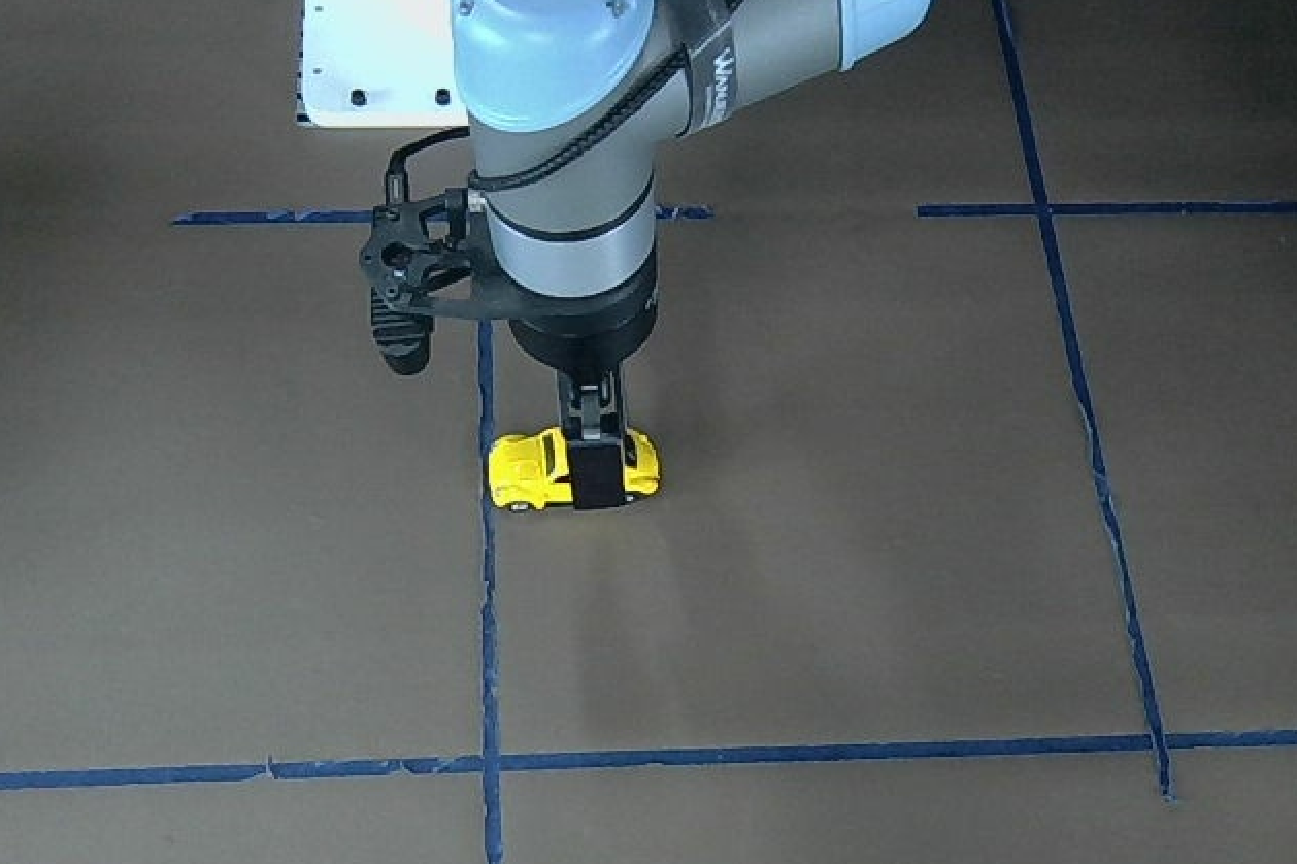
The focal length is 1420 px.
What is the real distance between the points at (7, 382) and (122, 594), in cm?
17.4
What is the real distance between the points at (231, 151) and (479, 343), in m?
0.24
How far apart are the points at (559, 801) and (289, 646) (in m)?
0.19
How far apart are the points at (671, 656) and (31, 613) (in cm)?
38.8
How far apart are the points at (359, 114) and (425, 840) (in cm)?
52.8
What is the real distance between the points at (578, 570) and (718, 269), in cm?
25.0
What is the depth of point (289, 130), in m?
1.02
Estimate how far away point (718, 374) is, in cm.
95.6
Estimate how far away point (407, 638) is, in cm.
86.4
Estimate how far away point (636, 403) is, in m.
0.94
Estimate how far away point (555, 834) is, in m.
0.82
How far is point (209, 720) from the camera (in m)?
0.84
